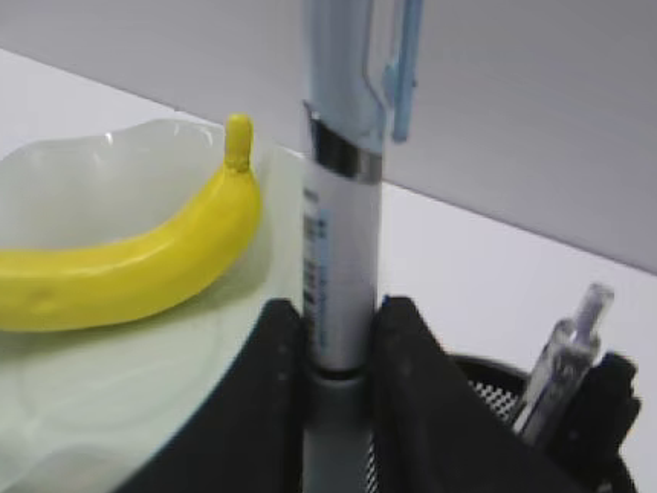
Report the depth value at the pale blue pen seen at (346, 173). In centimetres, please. Looks like 9.5cm.
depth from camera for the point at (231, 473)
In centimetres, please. Estimated at 7.5cm.
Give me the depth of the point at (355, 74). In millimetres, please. About 88mm.
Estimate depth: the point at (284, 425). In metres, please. About 0.087m from the camera.
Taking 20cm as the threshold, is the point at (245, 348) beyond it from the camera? no
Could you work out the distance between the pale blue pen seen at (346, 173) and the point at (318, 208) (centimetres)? I'd say 0.7cm.
